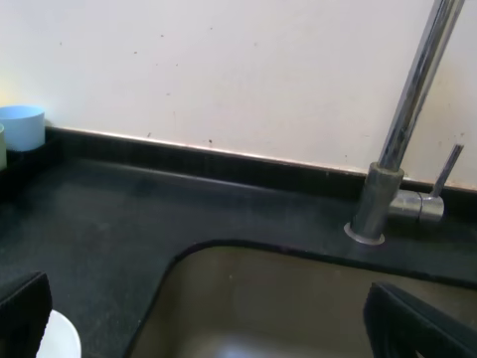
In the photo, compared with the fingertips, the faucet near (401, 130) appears higher.
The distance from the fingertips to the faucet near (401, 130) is 332 millimetres.
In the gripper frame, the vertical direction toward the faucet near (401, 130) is down.
